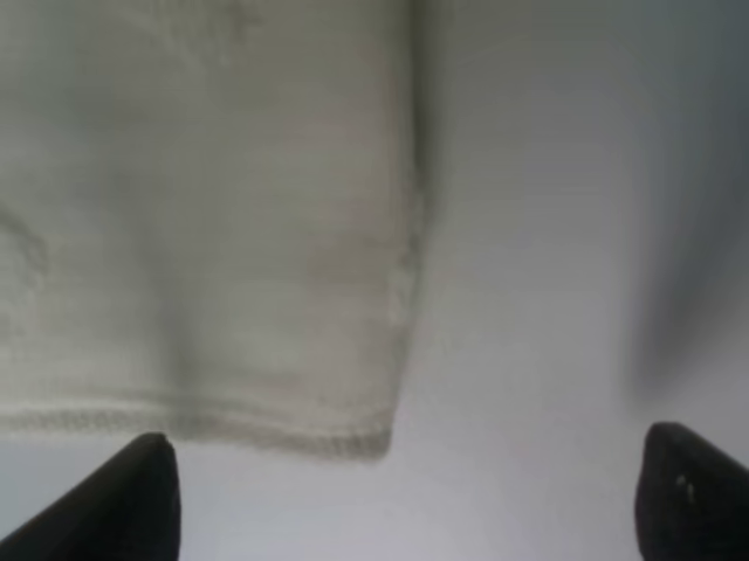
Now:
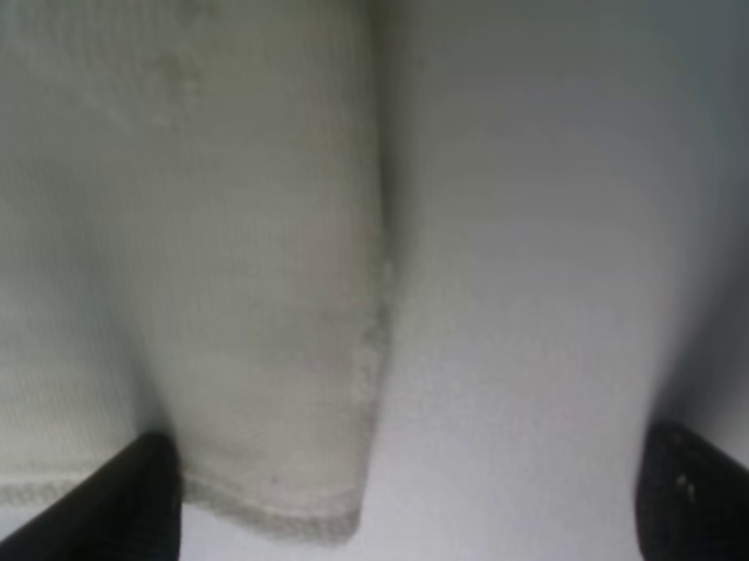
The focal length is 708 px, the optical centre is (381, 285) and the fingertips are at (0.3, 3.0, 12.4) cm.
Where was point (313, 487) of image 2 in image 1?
[355, 406]
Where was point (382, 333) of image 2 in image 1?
[414, 260]
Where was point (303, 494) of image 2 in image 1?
[347, 414]
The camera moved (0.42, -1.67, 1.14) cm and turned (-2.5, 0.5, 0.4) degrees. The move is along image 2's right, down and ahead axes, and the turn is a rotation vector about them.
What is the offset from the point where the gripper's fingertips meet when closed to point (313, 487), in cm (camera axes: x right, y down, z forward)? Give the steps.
Same point in image 1: (355, 406)
Lens distortion: small
With the camera's turn undone = (355, 406) rotated by (2.5, -0.5, -0.4) degrees = (350, 375)
Shift in y = 375 - 487 = -112 px
Pixels from centre = 375 - 285 = 90 px
Depth = (focal length · move down - pixels from centre · move ahead) / shift = (708 · (-1.67) - 90 · 1.14) / (-112) = (-1182.36 - 102.6) / (-112) = -1284.96 / (-112) = 11.5 cm
Right of the camera = (x - centre x) · depth / focal length = (313 - 381) · 11.5 / 708 = -1.1 cm
Down from the camera = (y - centre y) · depth / focal length = (487 - 285) · 11.5 / 708 = 3.3 cm
Offset = (right, down, depth) - fingertips = (-1.1, 3.3, 11.5) - (0.3, 3.0, 12.4) = (-1.4, 0.3, -0.9) cm
Between the fingers? yes
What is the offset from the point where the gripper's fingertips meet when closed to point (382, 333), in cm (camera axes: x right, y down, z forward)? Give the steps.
Same point in image 1: (414, 260)
Lens distortion: small
With the camera's turn undone = (414, 260) rotated by (2.5, -0.5, -0.4) degrees = (408, 229)
Shift in y = 229 - 333 = -104 px
Pixels from centre = 229 - 285 = -56 px
Depth = (focal length · move down - pixels from centre · move ahead) / shift = (708 · (-1.67) - (-56) · 1.14) / (-104) = (-1182.36 - (-63.84)) / (-104) = -1118.52 / (-104) = 10.8 cm
Right of the camera = (x - centre x) · depth / focal length = (382 - 381) · 10.8 / 708 = 0.0 cm
Down from the camera = (y - centre y) · depth / focal length = (333 - 285) · 10.8 / 708 = 0.7 cm
Offset = (right, down, depth) - fingertips = (0.0, 0.7, 10.8) - (0.3, 3.0, 12.4) = (-0.3, -2.3, -1.6) cm
Between the fingers? no
